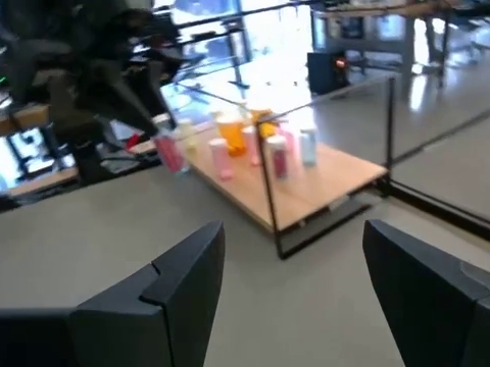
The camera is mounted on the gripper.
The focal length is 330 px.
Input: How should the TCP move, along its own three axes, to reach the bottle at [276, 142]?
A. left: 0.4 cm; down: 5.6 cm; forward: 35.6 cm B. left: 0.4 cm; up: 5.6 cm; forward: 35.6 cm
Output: A.
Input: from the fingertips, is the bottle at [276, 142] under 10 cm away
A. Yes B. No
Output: B.
